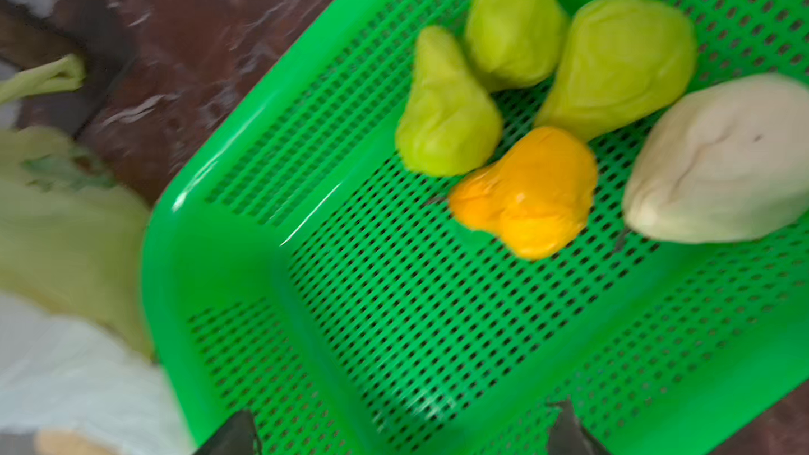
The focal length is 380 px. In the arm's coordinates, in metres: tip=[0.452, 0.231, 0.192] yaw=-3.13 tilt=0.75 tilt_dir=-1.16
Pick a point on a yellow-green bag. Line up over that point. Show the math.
Yellow-green bag: at (0, 209)
Where the gripper would land: (487, 349)
Offset right in the picture ≈ -0.302 m
Offset up in the picture ≈ 0.085 m
Picture right, in the arm's axes = (cos(yaw), sin(yaw)) = (cos(-3.13), sin(-3.13)) = (-1.000, -0.012)
Picture up, in the arm's axes = (-sin(yaw), cos(yaw)) = (0.012, -1.000)
Move = offset right × picture right + offset up × picture up = -0.302 × (-1.000, -0.012) + 0.085 × (0.012, -1.000) = (0.303, -0.081) m
Goal = tip + move = (0.452, 0.231) + (0.303, -0.081) = (0.755, 0.150) m
Length of the move = √(0.303² + (-0.081)²) = 0.314 m
Already lined up (within 0.02 m)? 0.314 ≥ 0.02, so no
